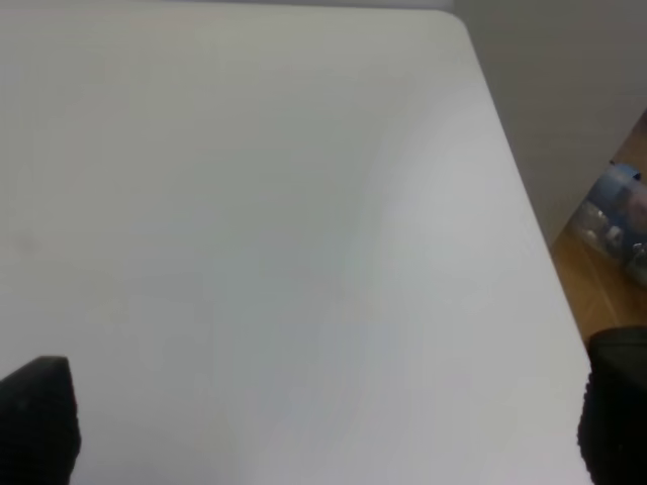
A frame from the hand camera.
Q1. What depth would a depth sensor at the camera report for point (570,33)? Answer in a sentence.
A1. I'd say 74.2 centimetres.

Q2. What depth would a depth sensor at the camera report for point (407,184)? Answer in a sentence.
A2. I'd say 49.0 centimetres.

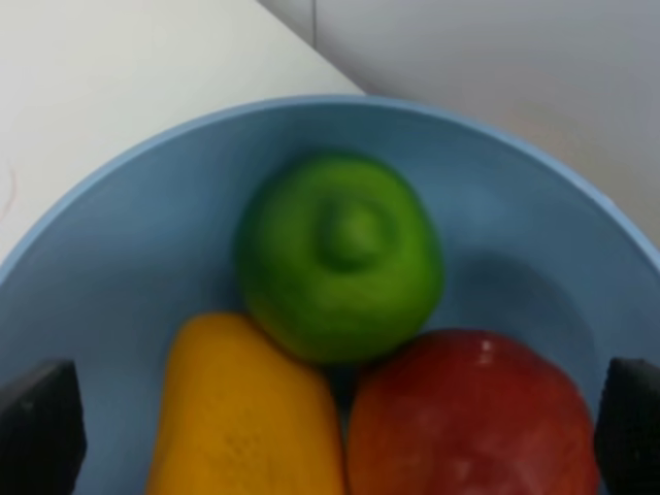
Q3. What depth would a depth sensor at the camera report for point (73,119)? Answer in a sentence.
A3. I'd say 32.2 centimetres.

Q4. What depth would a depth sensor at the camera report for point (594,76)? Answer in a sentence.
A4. I'd say 24.8 centimetres.

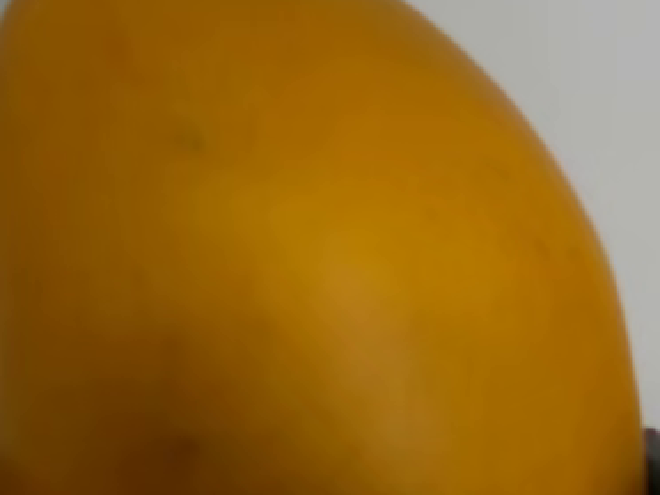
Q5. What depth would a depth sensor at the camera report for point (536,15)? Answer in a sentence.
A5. I'd say 27.7 centimetres.

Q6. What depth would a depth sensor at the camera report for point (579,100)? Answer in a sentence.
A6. I'd say 27.6 centimetres.

